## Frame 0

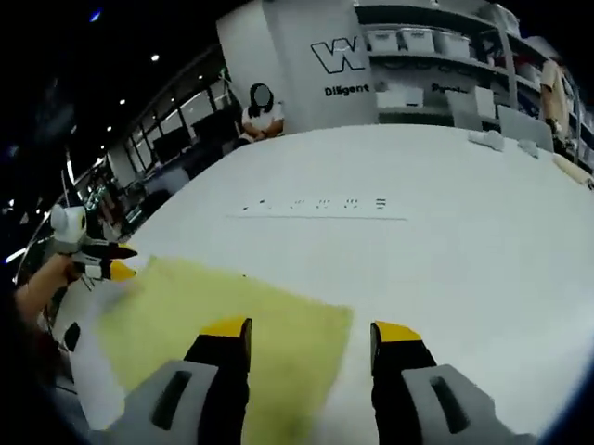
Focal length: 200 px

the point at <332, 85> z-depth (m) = 1.82
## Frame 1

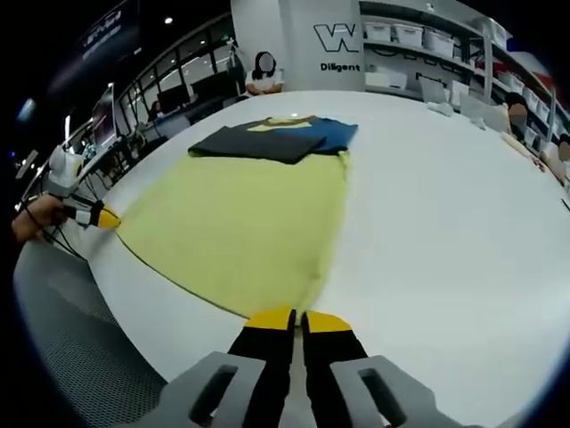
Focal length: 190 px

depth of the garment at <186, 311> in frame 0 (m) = 0.18
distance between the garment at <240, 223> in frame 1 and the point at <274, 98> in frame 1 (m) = 0.85
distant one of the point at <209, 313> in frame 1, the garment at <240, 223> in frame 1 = garment at <240, 223> in frame 1
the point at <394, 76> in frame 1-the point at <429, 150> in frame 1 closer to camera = point at <429, 150> in frame 1
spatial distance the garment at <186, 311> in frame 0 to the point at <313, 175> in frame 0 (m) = 0.32
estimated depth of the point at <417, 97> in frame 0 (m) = 1.35
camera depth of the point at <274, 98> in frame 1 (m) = 0.78
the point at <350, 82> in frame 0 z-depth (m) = 1.74
